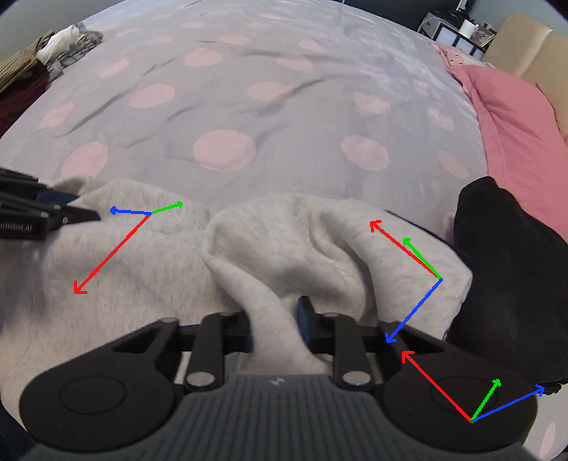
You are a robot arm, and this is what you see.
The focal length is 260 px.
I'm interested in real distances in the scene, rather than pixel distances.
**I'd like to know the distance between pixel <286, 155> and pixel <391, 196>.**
14.1 centimeters

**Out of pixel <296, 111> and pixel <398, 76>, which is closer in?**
pixel <296, 111>

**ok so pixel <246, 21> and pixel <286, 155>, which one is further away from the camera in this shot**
pixel <246, 21>

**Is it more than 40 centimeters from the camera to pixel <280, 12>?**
yep

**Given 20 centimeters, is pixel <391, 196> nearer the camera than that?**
nope

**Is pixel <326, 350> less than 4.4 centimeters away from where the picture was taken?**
nope

